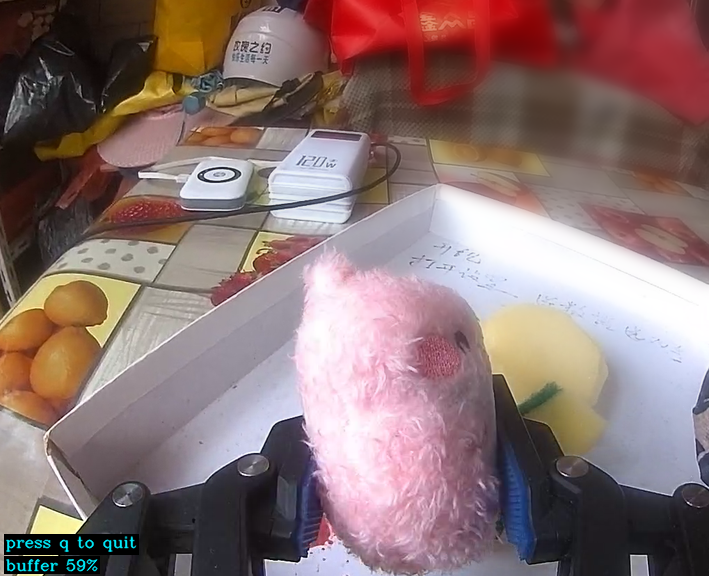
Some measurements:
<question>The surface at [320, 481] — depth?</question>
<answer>78 millimetres.</answer>
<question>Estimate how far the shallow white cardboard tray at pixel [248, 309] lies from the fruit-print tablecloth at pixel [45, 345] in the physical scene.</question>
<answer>132 millimetres.</answer>
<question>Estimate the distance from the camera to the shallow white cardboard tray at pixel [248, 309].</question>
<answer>194 millimetres.</answer>
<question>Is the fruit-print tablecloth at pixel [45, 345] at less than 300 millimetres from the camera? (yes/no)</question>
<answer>Yes.</answer>
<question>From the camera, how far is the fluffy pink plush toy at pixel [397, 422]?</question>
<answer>72 millimetres.</answer>
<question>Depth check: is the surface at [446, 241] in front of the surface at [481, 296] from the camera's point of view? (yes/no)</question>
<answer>No.</answer>
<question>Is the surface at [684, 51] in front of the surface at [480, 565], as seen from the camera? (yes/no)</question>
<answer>No.</answer>
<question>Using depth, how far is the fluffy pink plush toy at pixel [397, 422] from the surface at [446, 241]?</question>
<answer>265 millimetres.</answer>
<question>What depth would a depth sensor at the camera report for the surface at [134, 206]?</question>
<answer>344 millimetres.</answer>
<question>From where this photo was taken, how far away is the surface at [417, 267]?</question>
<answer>287 millimetres.</answer>
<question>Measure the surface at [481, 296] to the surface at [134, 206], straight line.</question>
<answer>300 millimetres.</answer>
